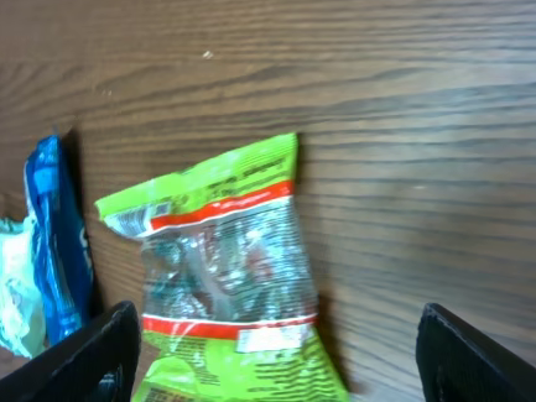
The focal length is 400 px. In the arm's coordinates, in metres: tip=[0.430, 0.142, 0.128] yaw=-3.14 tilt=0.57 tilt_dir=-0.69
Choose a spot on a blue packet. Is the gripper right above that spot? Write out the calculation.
Blue packet: at (63, 265)
Where the gripper would land: (389, 225)
Error right in the picture ≈ -0.240 m
Error up in the picture ≈ -0.051 m
Picture right, in the arm's axes = (cos(yaw), sin(yaw)) = (cos(-3.14), sin(-3.14)) = (-1.000, -0.002)
Picture up, in the arm's axes = (-sin(yaw), cos(yaw)) = (0.002, -1.000)
Move = error right × picture right + error up × picture up = -0.240 × (-1.000, -0.002) + (-0.051) × (0.002, -1.000) = (0.240, 0.051) m
Goal = tip + move = (0.430, 0.142) + (0.240, 0.051) = (0.670, 0.193) m
Distance to move = √(0.240² + 0.051²) = 0.245 m
Lined up (within 0.02 m)? 0.245 ≥ 0.02, so no
